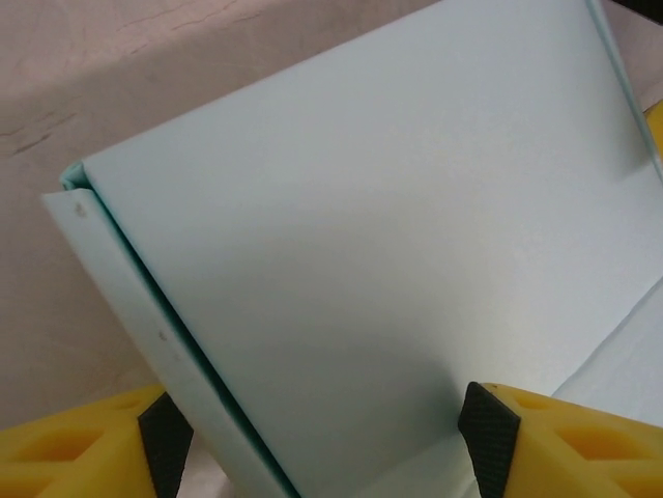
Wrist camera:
### Looking at this photo, what's the depth of the paper box at (414, 229), in inches? Digits only.
4

### How far does the paper box at (414, 229) sit from pixel (535, 267), in inches? Digits only.
2

### From where this photo was taken, how far away is pixel (123, 253), in inches? Digits only.
3

### Taking pixel (359, 434) as the closer one, how much farther is pixel (535, 267), in inches? Digits only.
1

### I want to know how far pixel (392, 81) is from the camera. (in inches) Digits only.
4

### Camera distance of pixel (437, 33), in inches? Digits only.
4

